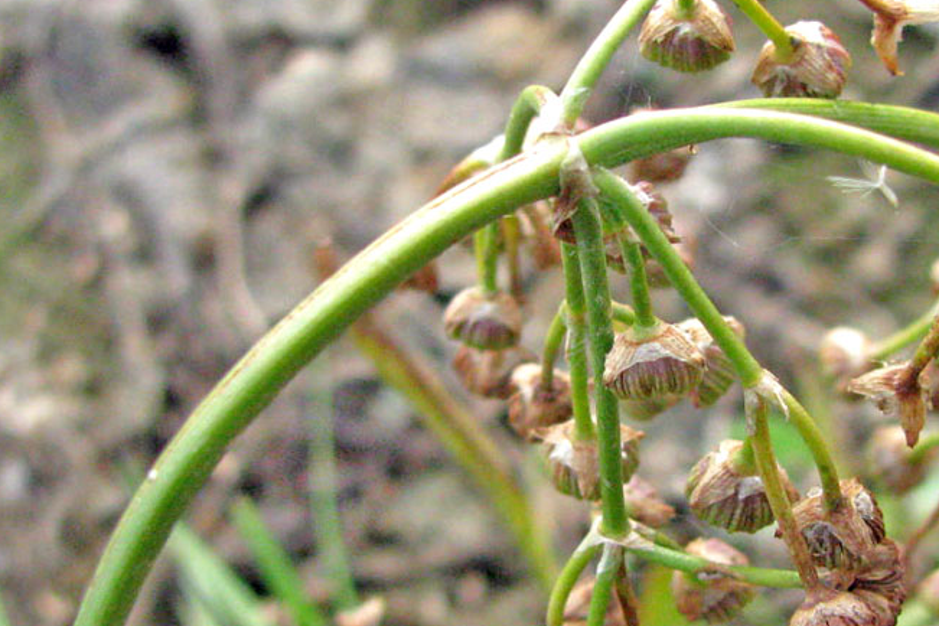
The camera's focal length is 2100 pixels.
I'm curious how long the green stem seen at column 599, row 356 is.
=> Approx. 1.6 centimeters.
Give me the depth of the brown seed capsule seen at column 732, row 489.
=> Approx. 10.3 centimeters.
